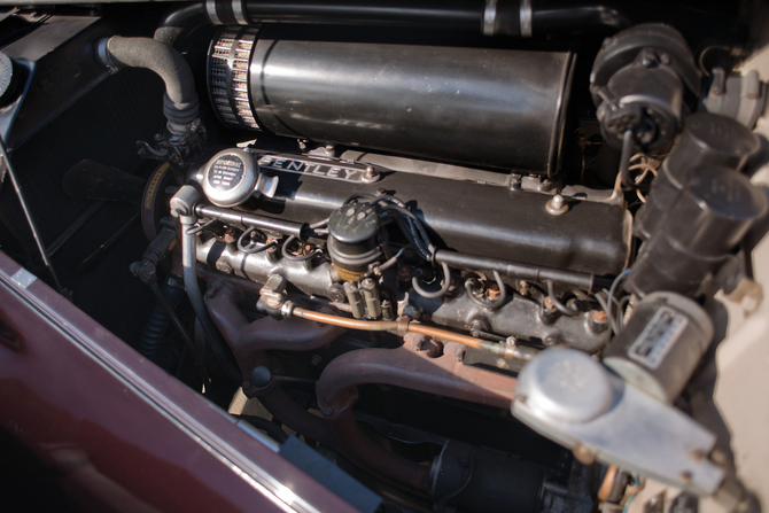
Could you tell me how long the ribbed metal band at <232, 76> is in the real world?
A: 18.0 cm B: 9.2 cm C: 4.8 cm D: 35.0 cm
A
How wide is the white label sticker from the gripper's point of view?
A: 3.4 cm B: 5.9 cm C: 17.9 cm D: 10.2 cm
A
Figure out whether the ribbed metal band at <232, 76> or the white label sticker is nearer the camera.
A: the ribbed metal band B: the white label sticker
B
